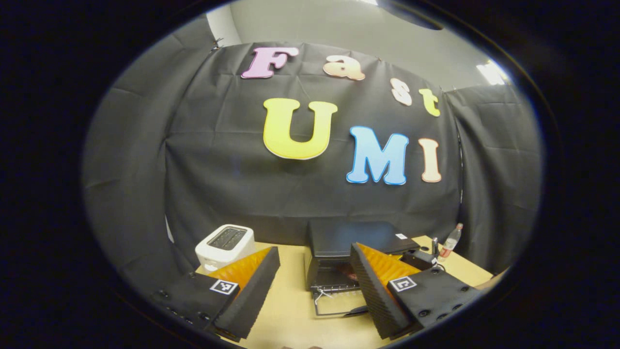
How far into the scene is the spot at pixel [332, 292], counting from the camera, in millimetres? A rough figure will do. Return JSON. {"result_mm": 348}
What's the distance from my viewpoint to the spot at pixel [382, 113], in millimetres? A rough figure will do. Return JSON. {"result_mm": 705}
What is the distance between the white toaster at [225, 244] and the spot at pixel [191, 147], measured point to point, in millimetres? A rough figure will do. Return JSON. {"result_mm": 544}
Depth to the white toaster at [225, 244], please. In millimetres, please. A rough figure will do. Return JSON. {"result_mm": 374}
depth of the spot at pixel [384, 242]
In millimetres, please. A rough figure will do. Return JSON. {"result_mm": 409}
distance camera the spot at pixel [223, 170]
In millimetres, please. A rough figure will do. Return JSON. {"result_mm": 612}
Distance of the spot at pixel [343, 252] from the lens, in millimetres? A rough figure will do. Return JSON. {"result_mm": 361}
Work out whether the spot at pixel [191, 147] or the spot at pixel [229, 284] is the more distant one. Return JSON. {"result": "spot at pixel [191, 147]"}
